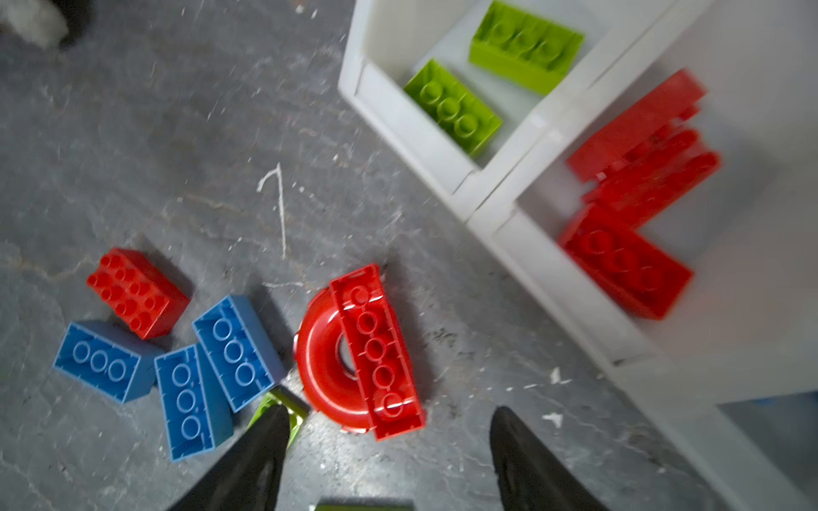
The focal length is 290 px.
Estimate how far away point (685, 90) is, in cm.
15.8
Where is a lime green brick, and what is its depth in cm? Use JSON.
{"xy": [461, 114], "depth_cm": 18.9}
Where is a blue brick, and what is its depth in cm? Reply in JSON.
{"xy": [228, 328], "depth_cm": 19.8}
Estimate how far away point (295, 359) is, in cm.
20.3
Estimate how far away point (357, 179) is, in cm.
21.4
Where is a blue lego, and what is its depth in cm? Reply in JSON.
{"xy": [194, 403], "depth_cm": 18.7}
